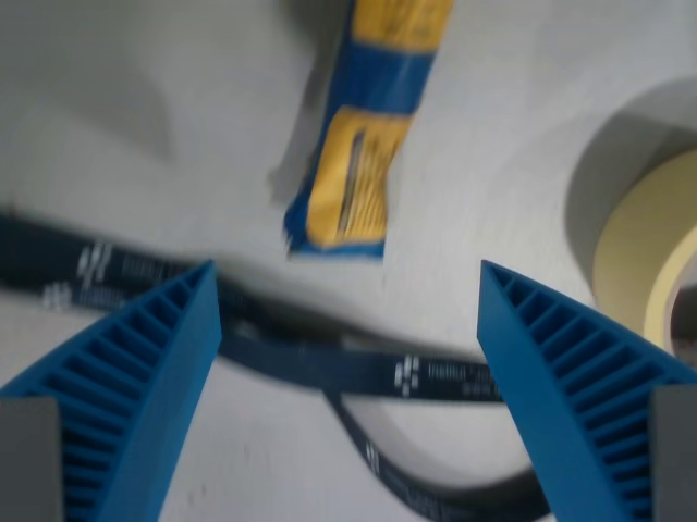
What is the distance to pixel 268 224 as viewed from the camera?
0.266 metres

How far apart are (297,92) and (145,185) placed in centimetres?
7.0

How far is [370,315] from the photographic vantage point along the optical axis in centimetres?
28.3

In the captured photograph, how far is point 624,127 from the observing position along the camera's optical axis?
0.837 ft

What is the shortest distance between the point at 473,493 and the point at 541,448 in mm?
213

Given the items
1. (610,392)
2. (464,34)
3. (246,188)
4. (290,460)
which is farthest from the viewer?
(290,460)

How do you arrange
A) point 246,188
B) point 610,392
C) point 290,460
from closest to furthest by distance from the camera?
point 610,392 < point 246,188 < point 290,460

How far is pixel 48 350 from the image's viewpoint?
0.932ft

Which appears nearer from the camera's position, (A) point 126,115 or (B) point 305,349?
(A) point 126,115

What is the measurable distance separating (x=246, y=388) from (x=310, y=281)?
0.195 feet

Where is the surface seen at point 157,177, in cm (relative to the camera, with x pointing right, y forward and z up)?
(-7.6, 25.8, 3.5)

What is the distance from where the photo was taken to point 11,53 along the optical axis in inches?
9.40

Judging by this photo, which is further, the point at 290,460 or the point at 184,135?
the point at 290,460

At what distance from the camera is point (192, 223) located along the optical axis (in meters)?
0.265

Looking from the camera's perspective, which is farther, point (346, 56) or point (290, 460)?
point (290, 460)

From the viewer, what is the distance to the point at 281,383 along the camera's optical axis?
273mm

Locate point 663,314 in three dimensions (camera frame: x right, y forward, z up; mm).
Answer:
(108, 231, -16)

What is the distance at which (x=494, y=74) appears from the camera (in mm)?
246

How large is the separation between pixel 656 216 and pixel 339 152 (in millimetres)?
117

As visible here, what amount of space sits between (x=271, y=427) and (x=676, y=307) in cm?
18.5

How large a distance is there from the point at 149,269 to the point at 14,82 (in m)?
0.084

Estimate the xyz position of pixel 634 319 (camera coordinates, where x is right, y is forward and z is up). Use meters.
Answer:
(0.102, 0.241, -0.019)

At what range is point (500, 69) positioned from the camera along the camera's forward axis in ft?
0.805
